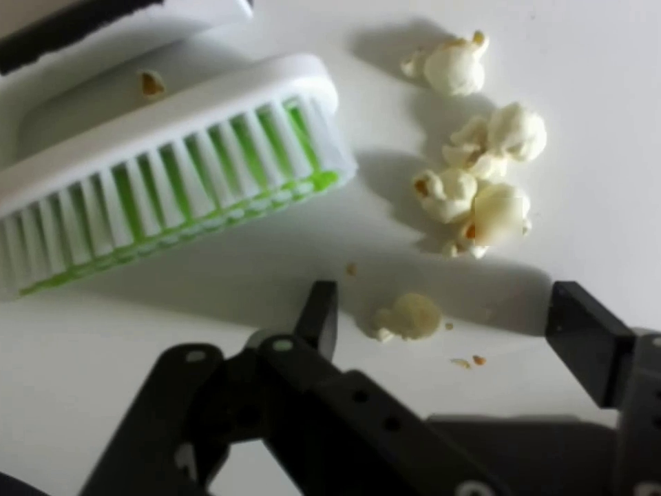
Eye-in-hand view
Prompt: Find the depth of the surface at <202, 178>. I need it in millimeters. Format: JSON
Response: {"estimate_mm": 119}

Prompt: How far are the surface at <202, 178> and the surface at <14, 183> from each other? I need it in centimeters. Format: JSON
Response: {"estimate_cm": 4.5}

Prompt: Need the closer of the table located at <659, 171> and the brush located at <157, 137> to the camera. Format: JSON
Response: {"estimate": "brush"}

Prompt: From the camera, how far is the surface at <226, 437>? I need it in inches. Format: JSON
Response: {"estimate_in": 4.5}

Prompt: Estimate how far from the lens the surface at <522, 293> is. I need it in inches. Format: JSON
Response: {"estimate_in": 6.3}

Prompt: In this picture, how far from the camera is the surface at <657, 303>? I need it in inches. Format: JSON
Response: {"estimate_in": 6.4}

